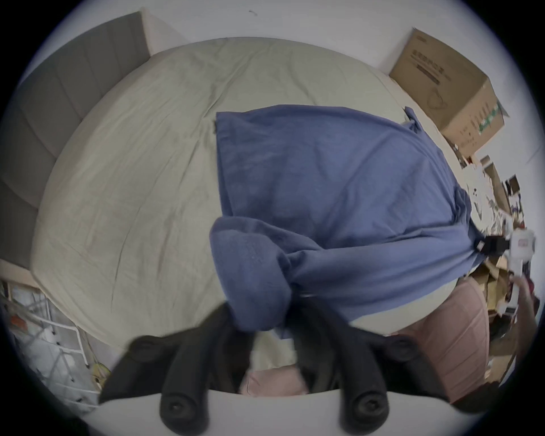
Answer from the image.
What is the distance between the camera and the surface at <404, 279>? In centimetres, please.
16.6
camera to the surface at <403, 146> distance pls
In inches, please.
9.4
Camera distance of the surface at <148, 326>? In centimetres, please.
10.6
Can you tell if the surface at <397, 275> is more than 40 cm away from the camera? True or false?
False
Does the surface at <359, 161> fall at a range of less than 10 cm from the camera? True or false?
False
